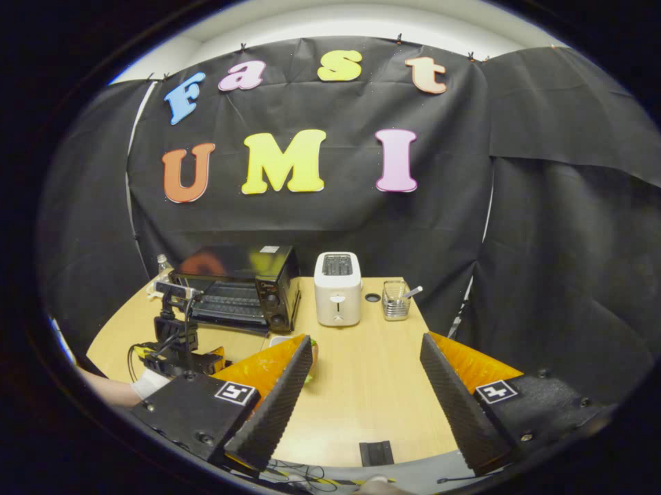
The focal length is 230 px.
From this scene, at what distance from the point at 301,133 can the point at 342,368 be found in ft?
3.04

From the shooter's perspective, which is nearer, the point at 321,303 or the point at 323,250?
the point at 321,303

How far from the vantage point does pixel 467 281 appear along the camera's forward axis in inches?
36.28

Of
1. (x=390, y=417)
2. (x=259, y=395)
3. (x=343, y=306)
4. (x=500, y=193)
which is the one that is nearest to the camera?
(x=259, y=395)

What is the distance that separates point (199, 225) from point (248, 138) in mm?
496

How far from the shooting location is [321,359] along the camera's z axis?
448 millimetres

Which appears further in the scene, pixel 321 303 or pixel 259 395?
pixel 321 303

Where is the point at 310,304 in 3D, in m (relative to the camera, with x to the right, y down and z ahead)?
(-0.064, 0.203, 0.669)

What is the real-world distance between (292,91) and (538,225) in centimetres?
112.8

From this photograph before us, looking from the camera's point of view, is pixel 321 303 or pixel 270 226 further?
pixel 270 226

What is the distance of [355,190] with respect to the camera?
0.85 m

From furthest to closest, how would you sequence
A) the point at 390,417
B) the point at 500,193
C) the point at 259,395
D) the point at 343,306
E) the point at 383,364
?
1. the point at 500,193
2. the point at 343,306
3. the point at 383,364
4. the point at 390,417
5. the point at 259,395

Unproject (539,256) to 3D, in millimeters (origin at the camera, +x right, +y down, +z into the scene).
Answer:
(687, 30, 485)

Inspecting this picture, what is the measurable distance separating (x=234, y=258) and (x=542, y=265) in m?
0.97

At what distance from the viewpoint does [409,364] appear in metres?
0.41

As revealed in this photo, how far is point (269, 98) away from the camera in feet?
2.39

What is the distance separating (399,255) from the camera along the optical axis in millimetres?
914

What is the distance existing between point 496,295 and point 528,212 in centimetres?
41.5

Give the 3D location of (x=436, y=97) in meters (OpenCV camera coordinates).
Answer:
(0.423, -0.747, 0.659)

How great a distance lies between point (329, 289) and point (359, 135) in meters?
0.69

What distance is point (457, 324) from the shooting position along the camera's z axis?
101.8 centimetres

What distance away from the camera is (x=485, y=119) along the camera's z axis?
64.1 centimetres

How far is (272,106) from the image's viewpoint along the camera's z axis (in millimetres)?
745
